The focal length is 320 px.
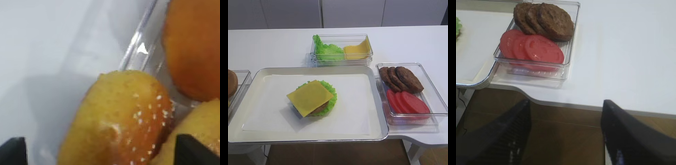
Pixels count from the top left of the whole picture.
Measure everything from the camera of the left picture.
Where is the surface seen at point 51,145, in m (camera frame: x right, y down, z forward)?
(-0.041, 0.044, 0.222)

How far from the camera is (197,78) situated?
0.20 m

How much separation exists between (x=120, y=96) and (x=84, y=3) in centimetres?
9.9

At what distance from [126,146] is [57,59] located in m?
0.10

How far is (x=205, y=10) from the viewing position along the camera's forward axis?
0.19 metres

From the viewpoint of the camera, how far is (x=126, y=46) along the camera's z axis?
0.23 meters

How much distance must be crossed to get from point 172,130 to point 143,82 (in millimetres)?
38

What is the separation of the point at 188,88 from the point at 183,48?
0.03 metres

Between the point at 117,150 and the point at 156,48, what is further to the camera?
the point at 156,48

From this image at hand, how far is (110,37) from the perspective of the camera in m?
0.23

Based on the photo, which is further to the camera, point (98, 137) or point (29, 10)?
point (29, 10)

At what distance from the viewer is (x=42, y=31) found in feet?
0.75

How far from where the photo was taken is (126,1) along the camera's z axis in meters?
0.23

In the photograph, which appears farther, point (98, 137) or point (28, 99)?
point (28, 99)

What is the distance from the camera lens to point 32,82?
0.736ft

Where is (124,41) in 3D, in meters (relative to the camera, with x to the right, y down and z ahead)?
(0.010, -0.029, 0.231)

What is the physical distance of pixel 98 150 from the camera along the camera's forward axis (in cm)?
15.0
